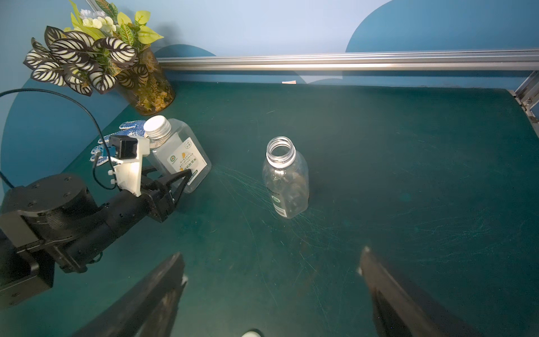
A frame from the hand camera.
Shove the white cap at (157, 126) away from the uncapped round bottle at (286, 180): does it go left or right in this picture? Answer: left
In standard pixel coordinates, does the uncapped round bottle at (286, 180) have a larger x-coordinate than the rectangular bottle at (180, 157)? Answer: yes
Using top-left origin pixel coordinates, which of the white cap at (157, 126) or the uncapped round bottle at (286, 180) has the maximum vertical coordinate? Answer: the uncapped round bottle
